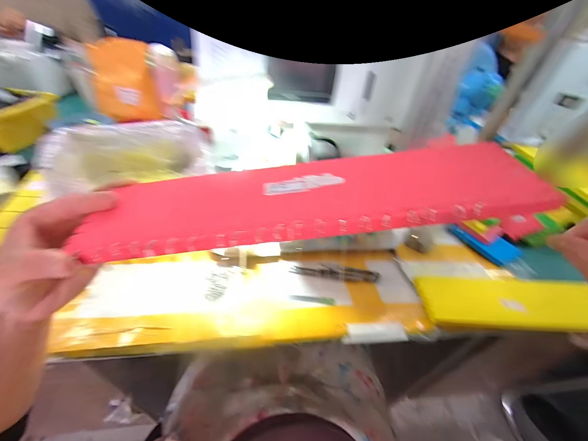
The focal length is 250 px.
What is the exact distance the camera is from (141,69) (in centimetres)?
85.0

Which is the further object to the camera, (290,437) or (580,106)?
(580,106)

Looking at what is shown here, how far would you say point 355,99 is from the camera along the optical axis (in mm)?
420

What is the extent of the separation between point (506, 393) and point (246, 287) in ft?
3.46

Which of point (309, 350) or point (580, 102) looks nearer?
point (309, 350)

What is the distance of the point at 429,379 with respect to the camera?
0.66 metres

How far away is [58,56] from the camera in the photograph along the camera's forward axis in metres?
1.19

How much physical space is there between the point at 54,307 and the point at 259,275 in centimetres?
24.7

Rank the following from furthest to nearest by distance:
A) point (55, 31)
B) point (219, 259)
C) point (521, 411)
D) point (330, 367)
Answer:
point (55, 31), point (521, 411), point (330, 367), point (219, 259)

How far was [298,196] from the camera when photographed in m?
0.19

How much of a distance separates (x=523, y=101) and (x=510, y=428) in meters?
1.30

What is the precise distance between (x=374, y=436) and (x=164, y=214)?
488 mm

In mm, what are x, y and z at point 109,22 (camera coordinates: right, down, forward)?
(-1246, -1334, 1671)

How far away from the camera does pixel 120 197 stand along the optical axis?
0.20 meters

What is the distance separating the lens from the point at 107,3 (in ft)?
5.15

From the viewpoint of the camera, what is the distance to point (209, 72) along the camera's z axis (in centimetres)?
37.1

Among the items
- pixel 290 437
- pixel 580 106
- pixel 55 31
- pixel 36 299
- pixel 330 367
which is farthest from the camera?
pixel 55 31

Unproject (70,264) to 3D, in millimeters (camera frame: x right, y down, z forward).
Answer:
(-147, 29, 163)

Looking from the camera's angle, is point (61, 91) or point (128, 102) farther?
point (61, 91)

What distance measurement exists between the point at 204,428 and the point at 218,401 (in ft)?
0.12

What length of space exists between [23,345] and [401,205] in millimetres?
323

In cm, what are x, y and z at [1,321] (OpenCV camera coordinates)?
(-22.4, 7.7, 19.0)

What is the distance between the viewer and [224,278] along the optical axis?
397 mm
